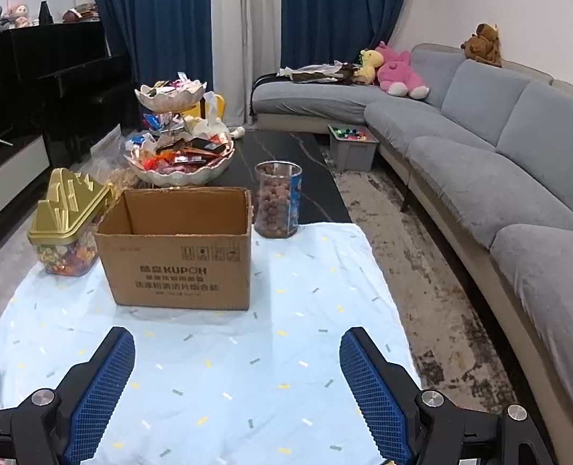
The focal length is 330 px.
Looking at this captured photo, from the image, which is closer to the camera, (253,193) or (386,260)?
(253,193)

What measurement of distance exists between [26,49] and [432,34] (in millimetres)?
3308

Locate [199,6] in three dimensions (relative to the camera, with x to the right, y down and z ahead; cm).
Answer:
(-64.4, -189.0, 219.2)

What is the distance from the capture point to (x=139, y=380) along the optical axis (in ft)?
1.310

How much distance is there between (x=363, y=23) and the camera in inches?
96.31

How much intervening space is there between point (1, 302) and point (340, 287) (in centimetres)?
129.6

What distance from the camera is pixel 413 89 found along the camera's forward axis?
7.140ft

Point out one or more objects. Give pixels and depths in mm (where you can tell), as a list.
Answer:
- gold-lidded clear candy tub (67, 230)
- open brown cardboard box (179, 241): 438 mm

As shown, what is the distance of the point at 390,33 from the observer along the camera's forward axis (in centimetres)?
254.4

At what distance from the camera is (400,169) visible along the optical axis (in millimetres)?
1647

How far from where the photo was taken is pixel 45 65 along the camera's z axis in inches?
61.62

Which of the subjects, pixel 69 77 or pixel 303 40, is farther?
pixel 303 40

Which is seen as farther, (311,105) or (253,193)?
(311,105)

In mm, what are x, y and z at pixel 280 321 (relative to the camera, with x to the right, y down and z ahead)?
(-7, 143, 515)

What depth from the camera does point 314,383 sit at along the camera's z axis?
42.4 cm

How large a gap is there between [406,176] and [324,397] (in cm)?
140.1

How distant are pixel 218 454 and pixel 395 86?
2.480 metres

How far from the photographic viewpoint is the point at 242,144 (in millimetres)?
1177
